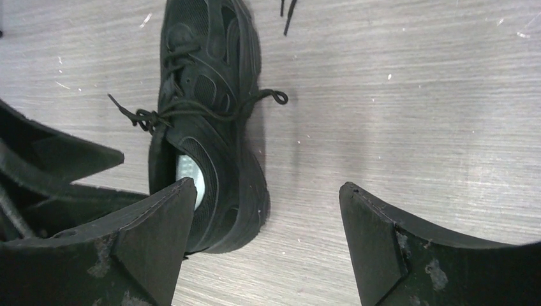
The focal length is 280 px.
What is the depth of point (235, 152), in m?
0.242
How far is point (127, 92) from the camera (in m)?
0.377
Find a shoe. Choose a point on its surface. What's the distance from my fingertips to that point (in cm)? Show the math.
Where the fingertips would meet: pixel (266, 185), depth ≈ 14.9 cm
Shoe: pixel (211, 94), depth ≈ 23.0 cm
Forward = object depth - fingertip depth = 23.0 - 14.9 = 8.1 cm
Right of the fingertips ≈ -4.7 cm
Down from the fingertips ≈ -6.7 cm
Straight-line distance = √(forward² + right² + down²) = √(8.1² + (-4.7)² + (-6.7)²) = 11.5 cm
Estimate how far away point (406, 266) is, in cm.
7.5
